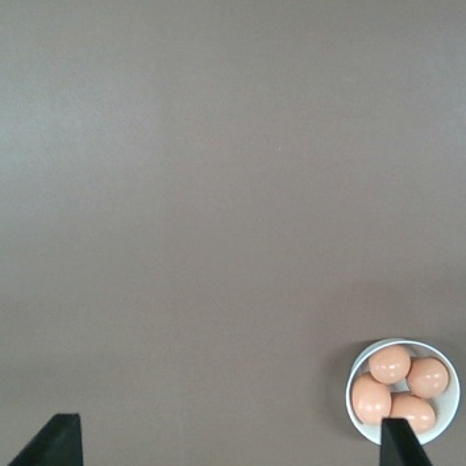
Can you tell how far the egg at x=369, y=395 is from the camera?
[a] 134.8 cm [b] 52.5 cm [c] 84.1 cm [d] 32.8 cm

b

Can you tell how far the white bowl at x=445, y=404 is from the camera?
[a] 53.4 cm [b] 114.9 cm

a

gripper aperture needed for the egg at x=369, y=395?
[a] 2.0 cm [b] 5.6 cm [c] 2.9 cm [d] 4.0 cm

d

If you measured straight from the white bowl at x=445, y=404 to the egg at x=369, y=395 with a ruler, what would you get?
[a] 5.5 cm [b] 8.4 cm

b

